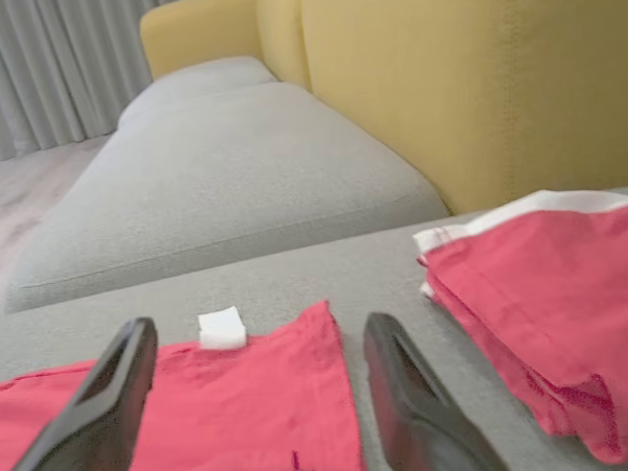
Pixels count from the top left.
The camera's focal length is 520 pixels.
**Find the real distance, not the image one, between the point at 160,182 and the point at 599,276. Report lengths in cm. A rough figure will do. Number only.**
59

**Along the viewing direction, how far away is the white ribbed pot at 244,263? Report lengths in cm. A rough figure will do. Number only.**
No white ribbed pot in this image.

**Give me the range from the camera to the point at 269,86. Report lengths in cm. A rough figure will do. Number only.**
144

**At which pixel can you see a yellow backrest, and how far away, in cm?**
525,29, 53 centimeters

